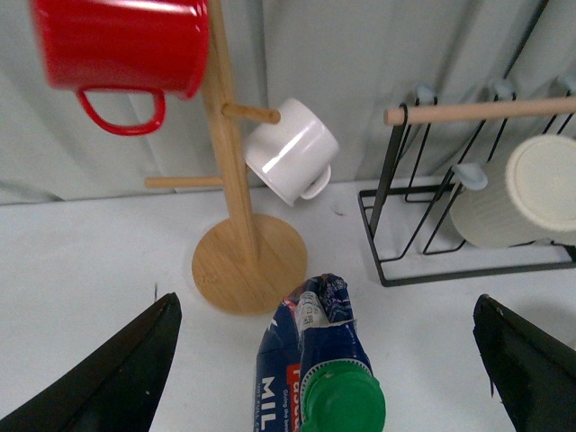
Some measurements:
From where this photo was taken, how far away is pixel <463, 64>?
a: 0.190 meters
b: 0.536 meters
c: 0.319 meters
c
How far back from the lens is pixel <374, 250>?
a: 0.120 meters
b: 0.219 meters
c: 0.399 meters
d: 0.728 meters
c
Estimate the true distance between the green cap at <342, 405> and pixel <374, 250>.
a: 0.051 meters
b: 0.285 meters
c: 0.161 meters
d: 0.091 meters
b
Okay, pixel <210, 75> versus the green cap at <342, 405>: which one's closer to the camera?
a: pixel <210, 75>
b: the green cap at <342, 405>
b
